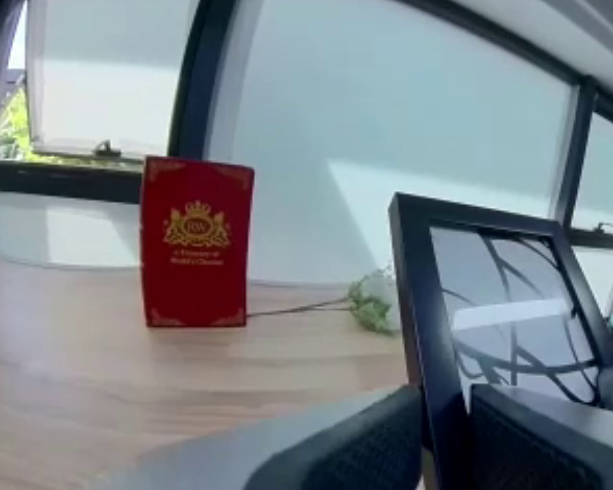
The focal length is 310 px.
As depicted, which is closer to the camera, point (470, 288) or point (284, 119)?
point (470, 288)

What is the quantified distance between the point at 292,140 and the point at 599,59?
1420 millimetres

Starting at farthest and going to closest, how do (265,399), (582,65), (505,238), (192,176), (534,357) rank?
(582,65) → (192,176) → (265,399) → (505,238) → (534,357)

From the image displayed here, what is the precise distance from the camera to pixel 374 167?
3.914 feet

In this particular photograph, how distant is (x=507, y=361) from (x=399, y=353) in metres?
0.435

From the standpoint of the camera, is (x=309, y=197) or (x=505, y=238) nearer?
(x=505, y=238)

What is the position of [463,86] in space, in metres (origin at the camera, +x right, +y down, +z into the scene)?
(0.617, -0.690, 1.123)

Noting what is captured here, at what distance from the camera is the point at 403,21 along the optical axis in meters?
1.044

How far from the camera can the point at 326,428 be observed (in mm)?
77

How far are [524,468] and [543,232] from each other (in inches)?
4.44

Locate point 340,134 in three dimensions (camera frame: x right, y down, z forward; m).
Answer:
(0.111, -0.410, 1.152)

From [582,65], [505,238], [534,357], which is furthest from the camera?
[582,65]

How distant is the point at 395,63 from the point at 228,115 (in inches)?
25.40

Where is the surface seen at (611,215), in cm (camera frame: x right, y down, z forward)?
(188.1, -18.2, 133.8)

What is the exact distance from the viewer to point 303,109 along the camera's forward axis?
112.1 centimetres

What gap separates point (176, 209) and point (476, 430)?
1.696 feet

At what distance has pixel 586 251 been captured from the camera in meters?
1.365

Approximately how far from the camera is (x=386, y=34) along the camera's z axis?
41.59 inches

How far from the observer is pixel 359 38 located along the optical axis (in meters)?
1.059

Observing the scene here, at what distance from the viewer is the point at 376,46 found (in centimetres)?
107.0

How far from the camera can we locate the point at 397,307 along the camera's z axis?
21.65 inches

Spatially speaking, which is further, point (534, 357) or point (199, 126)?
point (199, 126)

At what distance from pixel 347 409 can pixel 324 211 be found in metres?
1.146
